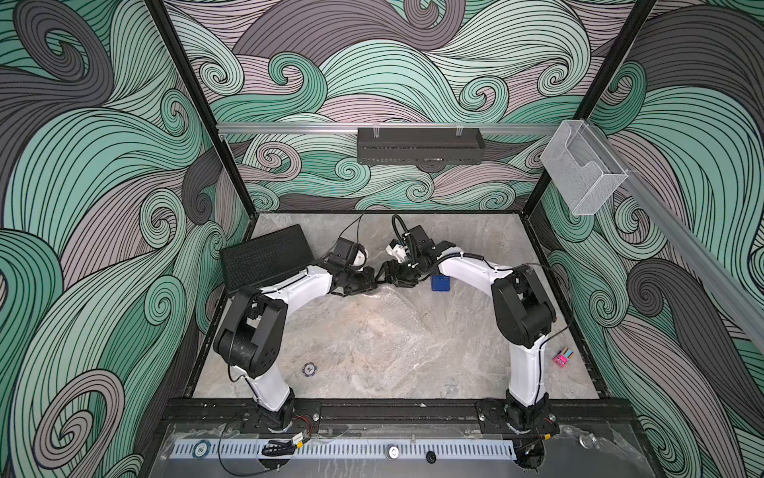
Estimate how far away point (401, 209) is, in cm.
129.0
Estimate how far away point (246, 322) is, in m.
0.529
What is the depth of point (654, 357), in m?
0.710
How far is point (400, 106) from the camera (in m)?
0.932
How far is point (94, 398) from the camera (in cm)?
58.2
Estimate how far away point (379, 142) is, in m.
0.966
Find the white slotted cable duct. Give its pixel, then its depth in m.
(178, 449), 0.706 m
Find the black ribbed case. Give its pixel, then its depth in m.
(246, 266), 0.996 m
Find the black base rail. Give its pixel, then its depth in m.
(240, 413), 0.747 m
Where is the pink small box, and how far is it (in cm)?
(561, 359), 82.1 cm
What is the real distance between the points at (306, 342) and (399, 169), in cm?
69.8
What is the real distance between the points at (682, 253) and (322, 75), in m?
0.990
